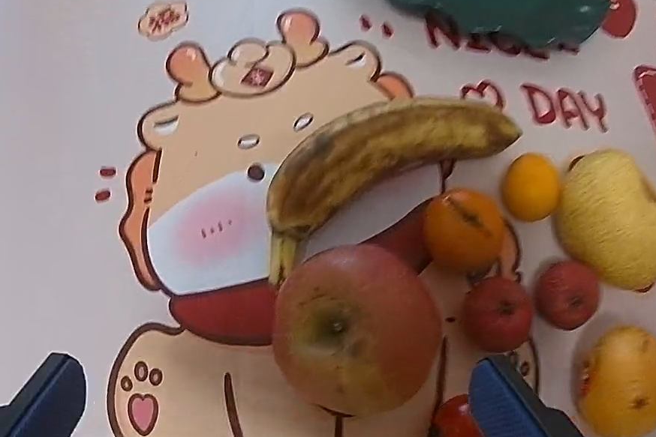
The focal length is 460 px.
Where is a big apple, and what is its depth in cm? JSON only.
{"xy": [356, 330], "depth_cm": 15.2}
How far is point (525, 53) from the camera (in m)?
0.268
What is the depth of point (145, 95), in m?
0.262
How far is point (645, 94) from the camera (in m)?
0.255
